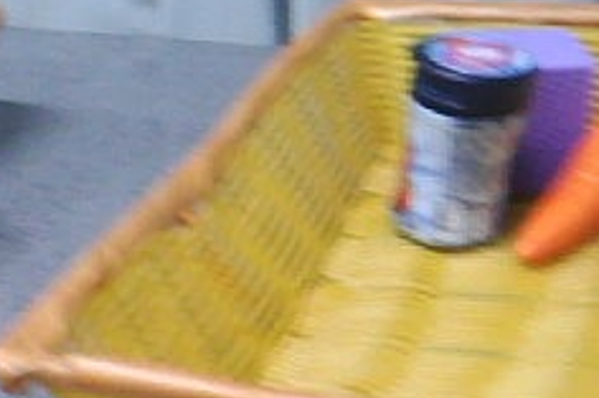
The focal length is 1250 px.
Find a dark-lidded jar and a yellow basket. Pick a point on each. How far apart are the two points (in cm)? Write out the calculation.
Dark-lidded jar: pixel (473, 82), depth ≈ 47.9 cm
Yellow basket: pixel (308, 313), depth ≈ 47.8 cm
Offset in the image plane ≈ 10.8 cm
Depth offset = 47.9 - 47.8 = 0.1 cm
Total distance = sqrt(offset in the image plane^2 + depth offset^2) = sqrt(10.8^2 + 0.1^2) = 10.8 cm
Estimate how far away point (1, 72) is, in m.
0.789
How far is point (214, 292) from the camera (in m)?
0.437
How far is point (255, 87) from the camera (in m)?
0.545
